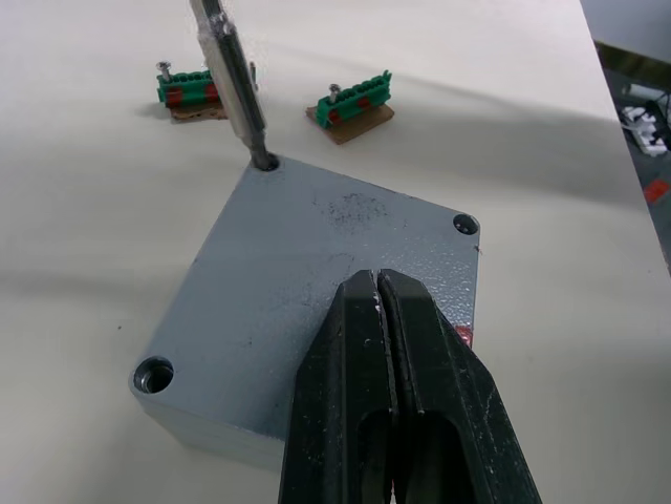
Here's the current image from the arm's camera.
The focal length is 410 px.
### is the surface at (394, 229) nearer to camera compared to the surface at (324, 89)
yes

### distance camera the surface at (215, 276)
~9.9 centimetres

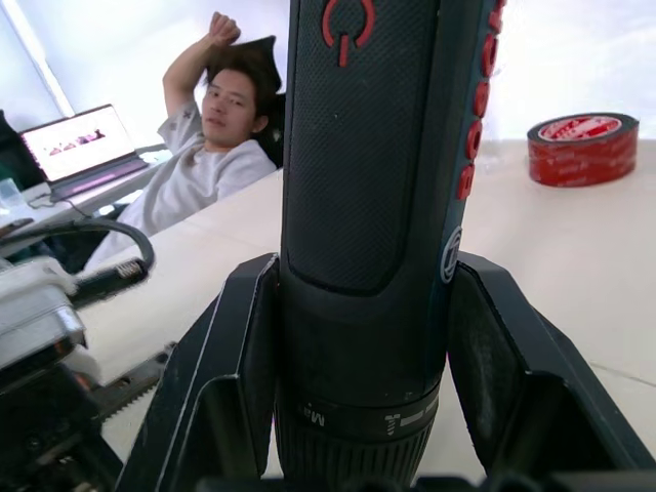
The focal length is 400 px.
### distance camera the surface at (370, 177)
~6.5 centimetres

